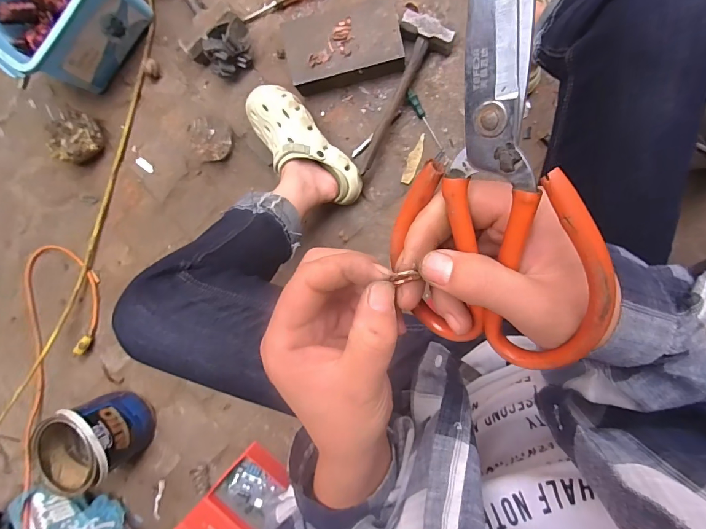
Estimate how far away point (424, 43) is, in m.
0.728
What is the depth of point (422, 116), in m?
0.731
